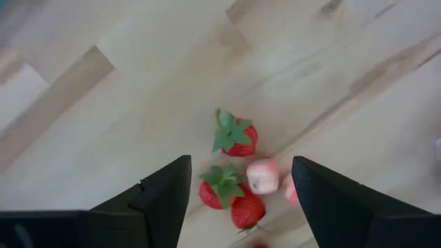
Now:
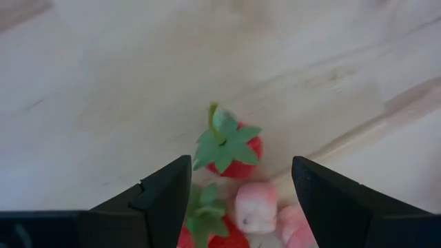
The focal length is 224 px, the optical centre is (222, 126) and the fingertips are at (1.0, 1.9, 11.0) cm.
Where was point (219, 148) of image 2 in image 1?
[227, 138]
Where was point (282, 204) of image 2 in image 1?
[283, 175]
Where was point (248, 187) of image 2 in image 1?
[256, 162]
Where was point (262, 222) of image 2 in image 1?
[267, 184]
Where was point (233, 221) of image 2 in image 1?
[247, 187]
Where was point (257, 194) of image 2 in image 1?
[262, 167]
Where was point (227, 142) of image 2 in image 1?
[231, 133]
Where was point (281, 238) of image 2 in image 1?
[285, 196]
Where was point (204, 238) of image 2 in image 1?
[227, 198]
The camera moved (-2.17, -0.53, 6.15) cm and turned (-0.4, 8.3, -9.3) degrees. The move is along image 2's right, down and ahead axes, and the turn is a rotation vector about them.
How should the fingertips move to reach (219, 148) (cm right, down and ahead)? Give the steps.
Same point in image 1: (227, 138)
Lens distortion: small
Corrected for the turn = (227, 138) rotated by (0.4, -8.3, 9.3) degrees = (193, 135)
Disparity in x = 193 − 219 = -26 px
Pixels from centre = 193 − 222 = -29 px
Depth = (focal length × move right − pixels from centre × move ahead) / disparity = (224 × (-2.17) − (-29) × 6.15) / (-26) = (-486.08 − (-178.35)) / (-26) = -307.73 / (-26) = 11.8 cm
Right of the camera = (x − centre x) × depth / focal length = (219 − 222) × 11.8 / 224 = -0.2 cm
Down from the camera = (y − centre y) × depth / focal length = (148 − 126) × 11.8 / 224 = 1.2 cm
From the fingertips = (right, down, depth) − fingertips = (-0.2, 1.2, 11.8) − (1.0, 1.9, 11.0) = (-1.2, -0.7, 0.8) cm
Is that point where the fingertips would close? maybe
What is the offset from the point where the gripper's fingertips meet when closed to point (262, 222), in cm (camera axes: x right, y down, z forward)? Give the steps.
Same point in image 1: (267, 184)
Lens distortion: small
Corrected for the turn = (267, 184) rotated by (0.4, -8.3, 9.3) degrees = (224, 185)
Disparity in x = 224 − 262 = -38 px
Pixels from centre = 224 − 222 = 2 px
Depth = (focal length × move right − pixels from centre × move ahead) / disparity = (224 × (-2.17) − 2 × 6.15) / (-38) = (-486.08 − 12.3) / (-38) = -498.38 / (-38) = 13.1 cm
Right of the camera = (x − centre x) × depth / focal length = (262 − 222) × 13.1 / 224 = 2.3 cm
Down from the camera = (y − centre y) × depth / focal length = (222 − 126) × 13.1 / 224 = 5.6 cm
From the fingertips = (right, down, depth) − fingertips = (2.3, 5.6, 13.1) − (1.0, 1.9, 11.0) = (1.3, 3.7, 2.1) cm
Is that point where the fingertips would close? no
